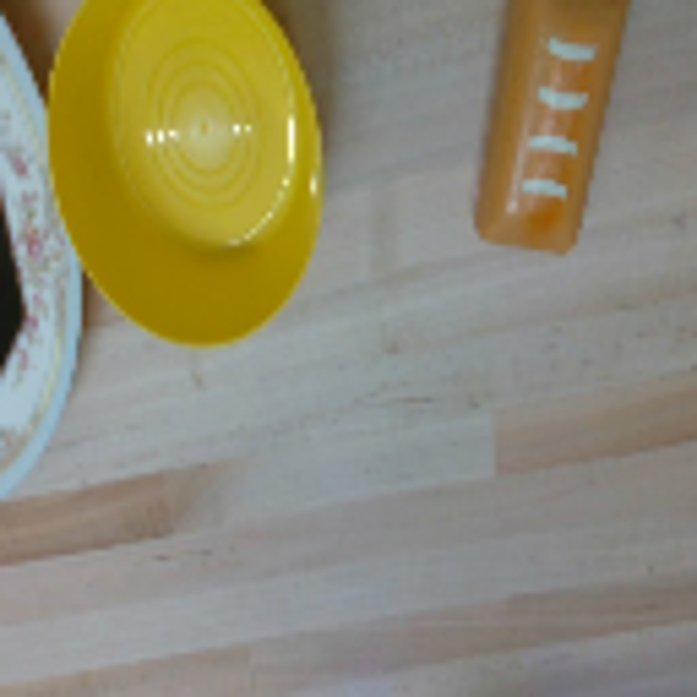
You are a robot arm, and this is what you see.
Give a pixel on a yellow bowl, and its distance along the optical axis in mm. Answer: x=187, y=166, 309 mm
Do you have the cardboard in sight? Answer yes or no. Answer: No.
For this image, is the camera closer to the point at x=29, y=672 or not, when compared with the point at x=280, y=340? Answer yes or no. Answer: No.
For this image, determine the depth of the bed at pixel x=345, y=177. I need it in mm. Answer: I can't see the bed here.
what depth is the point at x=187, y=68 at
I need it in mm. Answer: Close to 297 mm.
